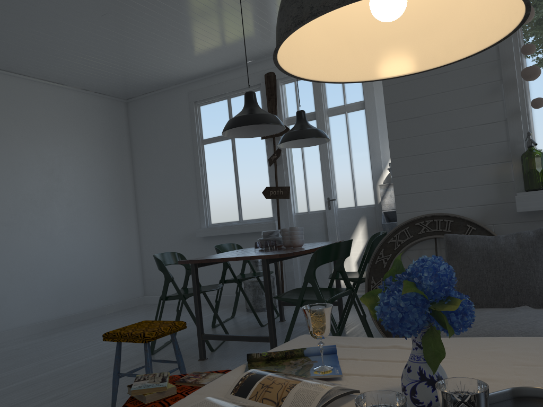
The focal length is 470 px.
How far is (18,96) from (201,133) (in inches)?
106

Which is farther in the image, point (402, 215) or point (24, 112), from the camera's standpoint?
point (24, 112)

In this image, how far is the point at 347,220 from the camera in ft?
21.4

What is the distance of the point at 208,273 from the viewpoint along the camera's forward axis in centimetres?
768

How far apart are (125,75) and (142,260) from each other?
3.18 meters

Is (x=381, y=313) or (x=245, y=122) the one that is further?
(x=245, y=122)

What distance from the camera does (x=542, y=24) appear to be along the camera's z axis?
3.32 meters

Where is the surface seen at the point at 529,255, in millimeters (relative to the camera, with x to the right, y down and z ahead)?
(1536, 257, 2799)

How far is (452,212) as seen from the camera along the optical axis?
11.8 ft

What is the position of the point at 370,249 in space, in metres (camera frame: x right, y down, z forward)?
(0.95, 0.36, 4.50)

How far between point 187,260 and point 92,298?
3.83 meters

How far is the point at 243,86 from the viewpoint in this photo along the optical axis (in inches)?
285

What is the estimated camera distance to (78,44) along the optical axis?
5904 millimetres

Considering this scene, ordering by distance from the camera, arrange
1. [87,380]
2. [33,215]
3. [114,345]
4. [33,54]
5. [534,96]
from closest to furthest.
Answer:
1. [534,96]
2. [87,380]
3. [114,345]
4. [33,54]
5. [33,215]

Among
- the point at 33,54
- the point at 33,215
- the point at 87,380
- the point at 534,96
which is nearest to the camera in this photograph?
the point at 534,96

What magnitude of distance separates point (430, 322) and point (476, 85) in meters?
2.94

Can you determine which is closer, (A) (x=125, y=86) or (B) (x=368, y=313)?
(B) (x=368, y=313)

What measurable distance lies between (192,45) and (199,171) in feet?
6.86

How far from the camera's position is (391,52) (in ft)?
4.73

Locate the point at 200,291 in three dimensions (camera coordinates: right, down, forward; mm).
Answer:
(-698, 786, 4636)

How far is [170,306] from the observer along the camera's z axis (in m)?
7.80

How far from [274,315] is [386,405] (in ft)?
17.5

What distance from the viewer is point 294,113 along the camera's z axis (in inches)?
272
